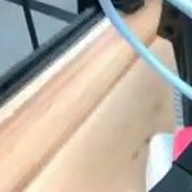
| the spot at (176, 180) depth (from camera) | 6.8 centimetres |
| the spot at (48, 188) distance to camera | 23.7 centimetres |
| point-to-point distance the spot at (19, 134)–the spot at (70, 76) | 6.1 centimetres |
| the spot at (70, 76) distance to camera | 30.6 centimetres |
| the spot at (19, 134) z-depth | 26.6 centimetres |
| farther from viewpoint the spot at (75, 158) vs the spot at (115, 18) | The spot at (75, 158) |
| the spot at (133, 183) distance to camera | 23.7 centimetres |
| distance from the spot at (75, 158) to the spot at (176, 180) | 18.7 centimetres |
